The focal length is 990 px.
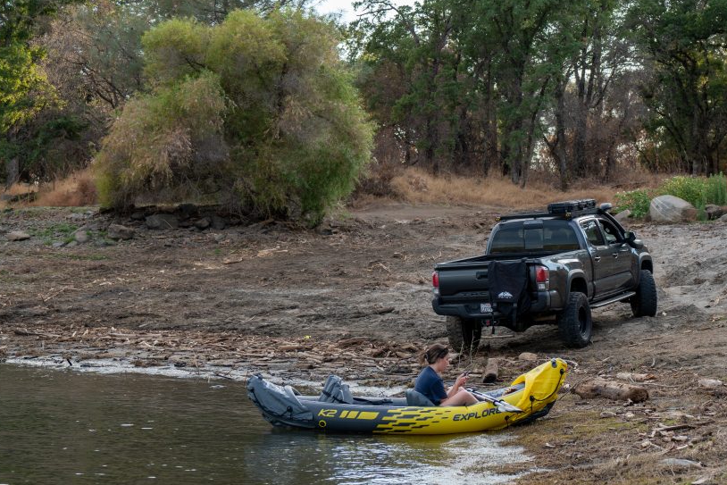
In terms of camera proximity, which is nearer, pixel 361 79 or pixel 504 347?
pixel 504 347

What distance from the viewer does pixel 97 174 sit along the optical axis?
94.9 ft

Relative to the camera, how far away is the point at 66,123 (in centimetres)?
4151

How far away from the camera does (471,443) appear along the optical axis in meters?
9.62

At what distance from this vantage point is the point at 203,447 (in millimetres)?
9727

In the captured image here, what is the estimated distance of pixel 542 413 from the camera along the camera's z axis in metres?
10.0

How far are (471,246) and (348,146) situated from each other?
5.65 m

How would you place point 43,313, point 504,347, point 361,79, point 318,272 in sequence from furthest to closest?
point 361,79, point 318,272, point 43,313, point 504,347

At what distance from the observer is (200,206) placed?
1168 inches

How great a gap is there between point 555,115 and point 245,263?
29782 millimetres

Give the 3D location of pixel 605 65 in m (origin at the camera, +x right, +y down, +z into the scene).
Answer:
(12.75, -9.30, 51.43)

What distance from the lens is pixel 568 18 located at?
1859 inches

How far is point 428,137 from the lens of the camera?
5095 centimetres

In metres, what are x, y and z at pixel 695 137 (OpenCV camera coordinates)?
(18.56, -5.89, 54.59)

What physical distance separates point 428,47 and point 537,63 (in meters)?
5.77

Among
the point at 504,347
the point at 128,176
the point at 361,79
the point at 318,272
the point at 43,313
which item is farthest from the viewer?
the point at 361,79

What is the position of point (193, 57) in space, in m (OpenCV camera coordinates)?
(-5.03, -5.48, 29.40)

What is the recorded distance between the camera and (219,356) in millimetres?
15047

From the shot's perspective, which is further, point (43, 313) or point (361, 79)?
point (361, 79)

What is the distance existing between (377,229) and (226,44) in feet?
24.2

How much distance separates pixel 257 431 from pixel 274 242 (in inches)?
688

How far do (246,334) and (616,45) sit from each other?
3857 centimetres

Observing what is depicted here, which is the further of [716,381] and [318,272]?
[318,272]
